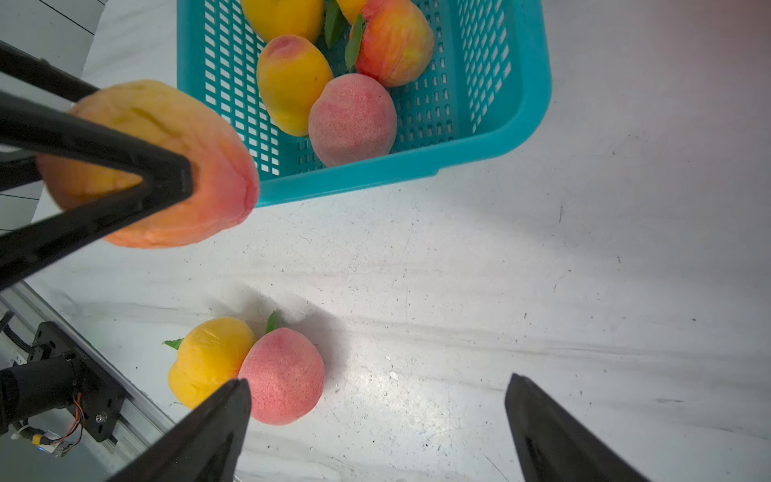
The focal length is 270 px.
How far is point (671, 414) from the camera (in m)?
0.20
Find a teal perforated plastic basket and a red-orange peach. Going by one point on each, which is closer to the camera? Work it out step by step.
Teal perforated plastic basket: pixel (470, 111), depth ~ 24.8 cm
Red-orange peach: pixel (397, 42), depth ~ 21.4 cm
Comparison: 21.4 < 24.8
Closer to the camera: red-orange peach
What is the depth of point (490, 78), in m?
0.19
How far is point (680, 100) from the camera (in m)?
0.21
